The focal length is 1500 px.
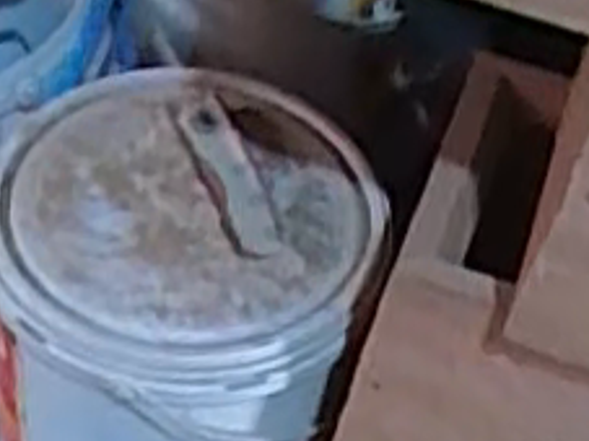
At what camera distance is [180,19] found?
69.0 cm

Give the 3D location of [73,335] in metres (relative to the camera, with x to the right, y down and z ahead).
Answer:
(-0.086, 0.045, 0.580)

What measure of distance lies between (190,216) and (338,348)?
8.0 centimetres

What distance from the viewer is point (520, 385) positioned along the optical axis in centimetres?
52.9

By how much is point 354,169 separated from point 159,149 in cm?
8.2

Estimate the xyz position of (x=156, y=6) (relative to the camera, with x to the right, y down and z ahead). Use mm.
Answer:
(-62, -96, 677)

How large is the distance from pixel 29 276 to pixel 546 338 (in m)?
0.209

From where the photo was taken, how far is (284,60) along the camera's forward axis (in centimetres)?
70.1

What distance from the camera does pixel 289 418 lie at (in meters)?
0.611

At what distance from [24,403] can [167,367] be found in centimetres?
9.5

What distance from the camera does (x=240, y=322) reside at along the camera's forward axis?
58.3cm

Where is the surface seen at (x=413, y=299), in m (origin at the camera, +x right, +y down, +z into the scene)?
(0.041, 0.028, 0.527)

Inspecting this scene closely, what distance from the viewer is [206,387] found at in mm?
582

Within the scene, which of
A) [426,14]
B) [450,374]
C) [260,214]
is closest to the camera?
[450,374]

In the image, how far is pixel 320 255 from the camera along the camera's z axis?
1.974ft

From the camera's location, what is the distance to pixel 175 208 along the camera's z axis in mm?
607

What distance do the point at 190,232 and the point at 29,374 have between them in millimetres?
92

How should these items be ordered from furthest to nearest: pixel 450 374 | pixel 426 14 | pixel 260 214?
pixel 426 14 > pixel 260 214 > pixel 450 374

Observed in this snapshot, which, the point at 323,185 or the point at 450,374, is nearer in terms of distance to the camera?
the point at 450,374

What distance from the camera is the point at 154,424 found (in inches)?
24.04

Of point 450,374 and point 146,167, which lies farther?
point 146,167

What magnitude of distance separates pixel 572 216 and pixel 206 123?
21.5 centimetres
